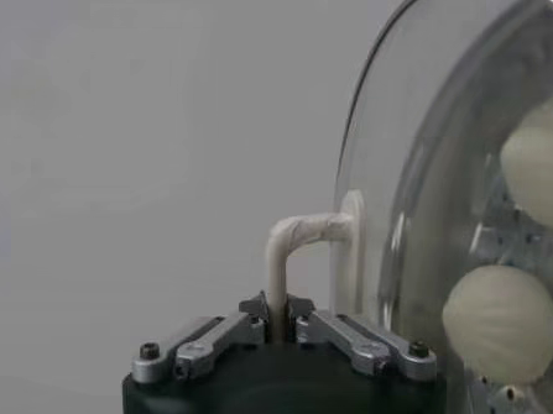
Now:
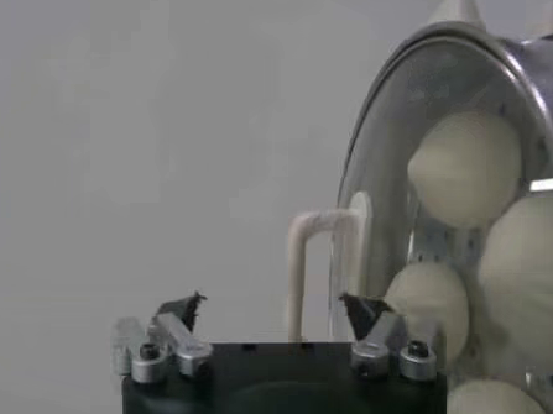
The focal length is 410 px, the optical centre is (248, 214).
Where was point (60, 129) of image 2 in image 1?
[74, 98]
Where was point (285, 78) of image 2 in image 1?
[322, 53]
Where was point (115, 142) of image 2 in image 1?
[133, 116]
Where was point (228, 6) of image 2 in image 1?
out of view
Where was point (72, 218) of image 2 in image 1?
[83, 196]
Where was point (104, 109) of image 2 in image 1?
[123, 79]
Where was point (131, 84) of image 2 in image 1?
[153, 53]
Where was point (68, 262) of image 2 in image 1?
[77, 243]
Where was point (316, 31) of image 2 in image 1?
[358, 2]
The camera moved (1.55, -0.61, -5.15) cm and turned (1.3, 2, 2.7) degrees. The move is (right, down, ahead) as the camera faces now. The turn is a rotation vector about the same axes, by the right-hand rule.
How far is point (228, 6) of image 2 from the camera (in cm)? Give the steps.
Same point in image 1: out of view, so can't triangulate
Depth by eye ≈ 62.7 cm
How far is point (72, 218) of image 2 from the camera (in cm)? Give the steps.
Same point in image 1: (83, 196)
Lens distortion: small
Corrected for the turn = (83, 196) rotated by (-1.3, -2, -2.7) degrees = (66, 213)
Shift in x = 66 - 72 = -6 px, too small to triangulate
Depth by eye ≈ 56.1 cm
